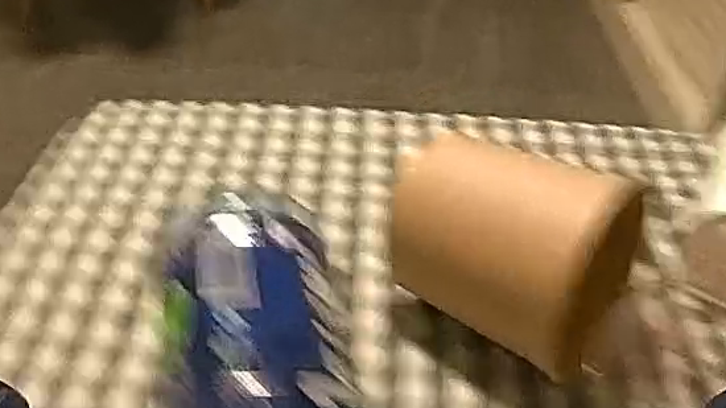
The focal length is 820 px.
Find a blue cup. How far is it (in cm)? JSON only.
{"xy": [265, 365], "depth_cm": 24.1}
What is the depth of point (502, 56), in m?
1.89
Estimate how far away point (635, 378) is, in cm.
32.5
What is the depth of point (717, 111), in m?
1.26
